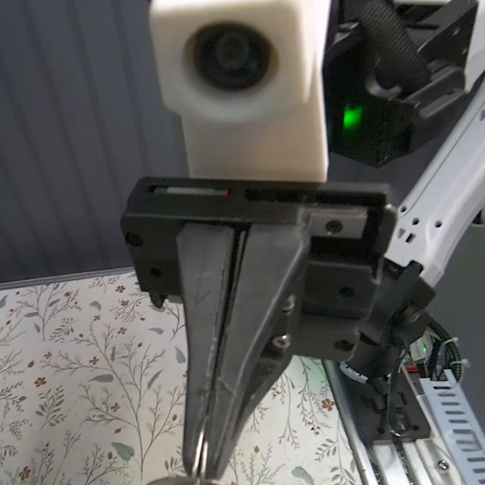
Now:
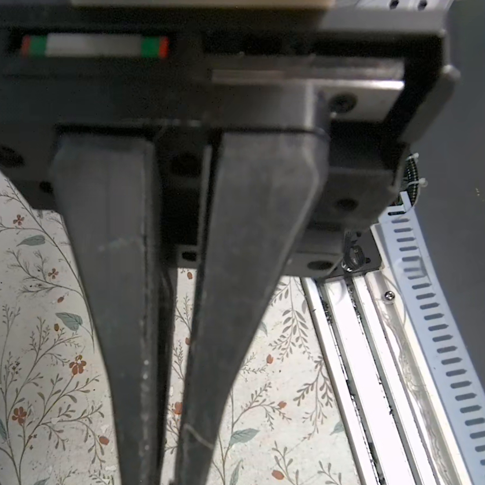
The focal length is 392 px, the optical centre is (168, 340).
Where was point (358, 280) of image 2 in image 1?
[409, 446]
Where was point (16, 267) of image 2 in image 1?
[84, 398]
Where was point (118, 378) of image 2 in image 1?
moved
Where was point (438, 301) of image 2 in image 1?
out of view
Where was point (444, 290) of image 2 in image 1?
out of view
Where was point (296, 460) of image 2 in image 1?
out of view
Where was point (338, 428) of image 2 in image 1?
out of view
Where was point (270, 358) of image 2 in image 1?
out of view
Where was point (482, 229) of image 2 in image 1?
out of view
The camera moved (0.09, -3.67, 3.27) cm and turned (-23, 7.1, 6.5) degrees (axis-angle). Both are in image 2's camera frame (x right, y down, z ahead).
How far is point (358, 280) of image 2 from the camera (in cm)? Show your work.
Match in image 1: (409, 446)
Lens distortion: small, but non-square pixels can throw off triangulation
Estimated depth: about 40.9 cm
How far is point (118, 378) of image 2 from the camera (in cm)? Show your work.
Match in image 1: it moved, so can't triangulate
Estimated depth: about 8.3 cm
